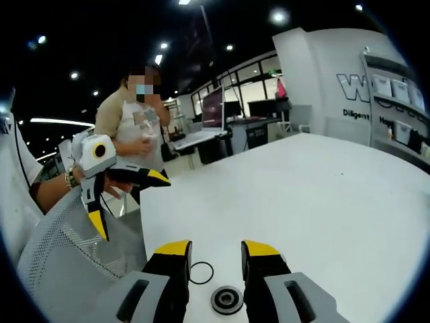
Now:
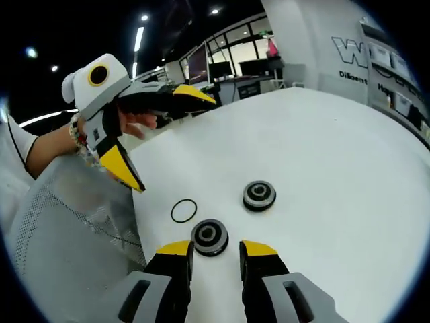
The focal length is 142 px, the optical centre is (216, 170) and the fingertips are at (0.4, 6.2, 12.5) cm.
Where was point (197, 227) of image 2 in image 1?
[217, 292]
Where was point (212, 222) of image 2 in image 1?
[231, 289]
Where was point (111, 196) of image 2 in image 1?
[124, 245]
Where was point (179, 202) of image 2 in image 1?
[195, 263]
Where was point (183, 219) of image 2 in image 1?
[201, 281]
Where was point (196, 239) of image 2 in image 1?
[216, 302]
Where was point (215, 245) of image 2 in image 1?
[233, 308]
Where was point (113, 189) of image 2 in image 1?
[126, 238]
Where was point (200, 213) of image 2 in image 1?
[217, 277]
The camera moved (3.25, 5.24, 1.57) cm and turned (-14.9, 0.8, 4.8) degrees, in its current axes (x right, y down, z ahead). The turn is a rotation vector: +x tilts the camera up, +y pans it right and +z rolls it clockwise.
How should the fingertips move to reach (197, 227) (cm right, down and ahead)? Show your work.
Same point in image 1: (217, 292)
Lens distortion: too large to triangulate
Depth ≈ 15.6 cm
Right of the camera ≈ -2.2 cm
Down from the camera ≈ 6.5 cm
From the fingertips = (right, down, depth) − fingertips = (-2.2, 6.5, 15.6) − (0.4, 6.2, 12.5) = (-2.6, 0.3, 3.1) cm
Would the fingertips close on that exact spot? no
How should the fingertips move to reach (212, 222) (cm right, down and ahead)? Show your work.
Same point in image 1: (231, 289)
Lens distortion: too large to triangulate
Depth ≈ 15.6 cm
Right of the camera ≈ -0.5 cm
Down from the camera ≈ 5.9 cm
From the fingertips = (right, down, depth) − fingertips = (-0.5, 5.9, 15.6) − (0.4, 6.2, 12.5) = (-0.9, -0.3, 3.1) cm
Would the fingertips close on that exact spot? no
